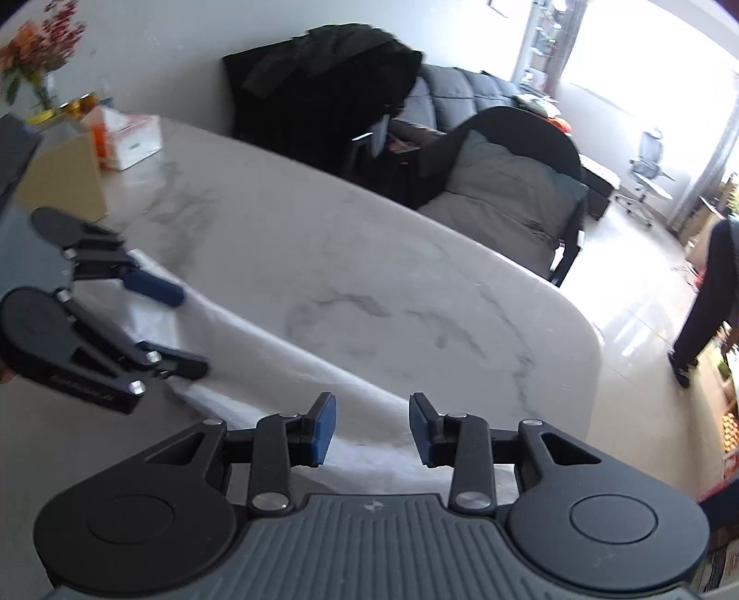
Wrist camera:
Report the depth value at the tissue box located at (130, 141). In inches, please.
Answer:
15.4 inches.
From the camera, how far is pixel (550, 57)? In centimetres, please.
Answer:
290.3 centimetres.
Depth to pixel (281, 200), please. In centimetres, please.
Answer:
36.9 centimetres.
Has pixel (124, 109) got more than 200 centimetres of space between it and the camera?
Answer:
No.
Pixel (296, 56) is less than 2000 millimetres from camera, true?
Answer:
Yes.
